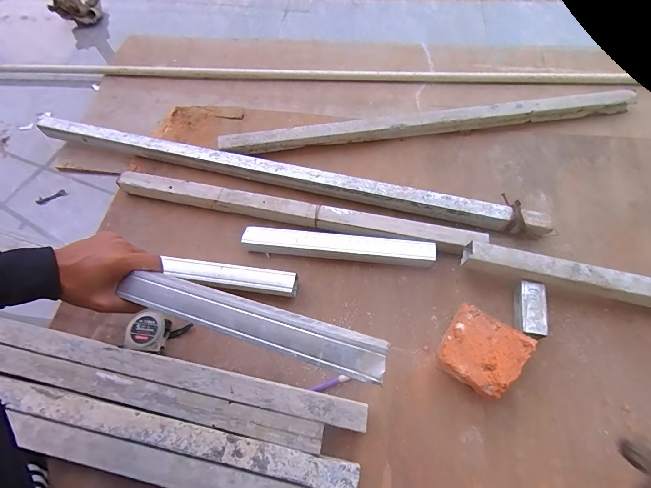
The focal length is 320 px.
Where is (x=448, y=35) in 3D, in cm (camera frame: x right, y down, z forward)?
(35.2, -59.4, 92.3)

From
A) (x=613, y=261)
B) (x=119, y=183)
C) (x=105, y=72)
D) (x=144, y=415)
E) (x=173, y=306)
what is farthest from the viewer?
(x=105, y=72)

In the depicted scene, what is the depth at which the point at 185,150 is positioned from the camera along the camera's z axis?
684 mm

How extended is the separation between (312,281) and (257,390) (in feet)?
0.688

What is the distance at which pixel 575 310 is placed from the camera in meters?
0.533

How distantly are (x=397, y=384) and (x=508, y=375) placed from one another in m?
0.157

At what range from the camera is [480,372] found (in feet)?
1.512

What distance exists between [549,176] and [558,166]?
0.037 meters

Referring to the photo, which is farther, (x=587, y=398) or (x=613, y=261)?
(x=613, y=261)

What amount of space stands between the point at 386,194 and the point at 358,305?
0.703 ft

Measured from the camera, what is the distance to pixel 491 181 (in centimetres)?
66.8

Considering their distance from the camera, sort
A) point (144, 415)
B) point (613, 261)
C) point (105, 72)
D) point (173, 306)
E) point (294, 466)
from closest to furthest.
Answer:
point (173, 306) < point (294, 466) < point (144, 415) < point (613, 261) < point (105, 72)

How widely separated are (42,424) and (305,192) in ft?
1.811

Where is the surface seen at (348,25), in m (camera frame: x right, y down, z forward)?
(0.070, -0.657, 0.971)

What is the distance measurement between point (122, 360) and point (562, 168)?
34.99 inches

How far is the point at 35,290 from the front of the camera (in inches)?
13.46

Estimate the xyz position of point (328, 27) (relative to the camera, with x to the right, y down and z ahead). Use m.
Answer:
(0.009, -0.657, 0.983)

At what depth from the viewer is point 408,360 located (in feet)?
1.708

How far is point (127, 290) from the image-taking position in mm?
374

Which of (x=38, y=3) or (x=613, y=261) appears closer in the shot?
(x=613, y=261)

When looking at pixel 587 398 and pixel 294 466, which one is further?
pixel 587 398

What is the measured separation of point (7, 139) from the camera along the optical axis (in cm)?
83.0

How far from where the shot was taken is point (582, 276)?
0.504 m
